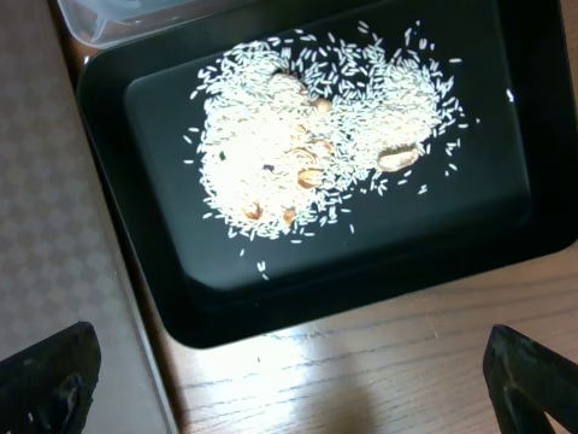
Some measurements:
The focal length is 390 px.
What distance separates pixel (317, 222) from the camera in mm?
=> 272 millimeters.
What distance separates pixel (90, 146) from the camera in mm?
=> 261 millimeters.
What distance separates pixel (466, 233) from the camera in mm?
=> 275 millimeters.
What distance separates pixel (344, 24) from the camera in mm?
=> 247 millimeters.
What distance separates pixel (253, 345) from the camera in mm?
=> 293 millimeters.
